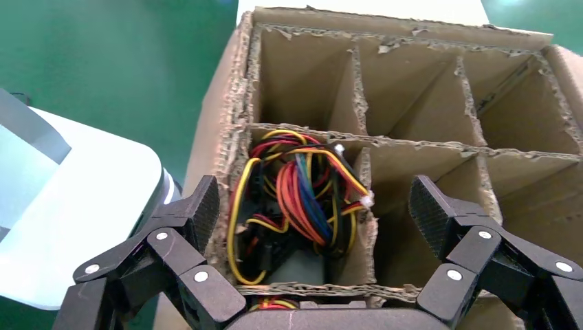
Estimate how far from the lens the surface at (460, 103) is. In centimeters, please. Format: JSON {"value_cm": 23}
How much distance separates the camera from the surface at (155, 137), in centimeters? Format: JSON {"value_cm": 113}
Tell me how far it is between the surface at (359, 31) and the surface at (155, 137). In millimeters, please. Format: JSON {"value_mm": 1057}
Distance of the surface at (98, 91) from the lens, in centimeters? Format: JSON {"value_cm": 118}
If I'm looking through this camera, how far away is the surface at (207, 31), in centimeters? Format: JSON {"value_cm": 135}
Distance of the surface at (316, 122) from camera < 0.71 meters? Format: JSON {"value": true}
